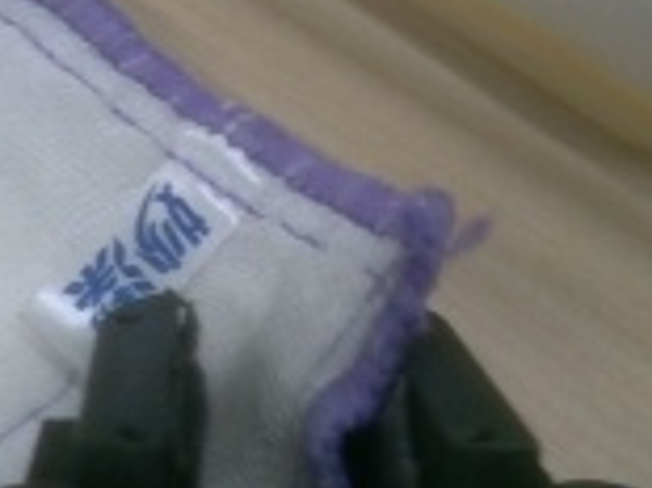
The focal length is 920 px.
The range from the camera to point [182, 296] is 9 centimetres.
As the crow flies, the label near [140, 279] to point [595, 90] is 7 centimetres.
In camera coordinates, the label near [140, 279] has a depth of 9 centimetres.
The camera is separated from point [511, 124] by 13 centimetres.
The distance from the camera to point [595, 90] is 13 centimetres.
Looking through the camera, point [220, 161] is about 10 centimetres away.
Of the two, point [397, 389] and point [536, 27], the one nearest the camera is point [397, 389].
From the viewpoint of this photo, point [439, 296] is 12 centimetres away.
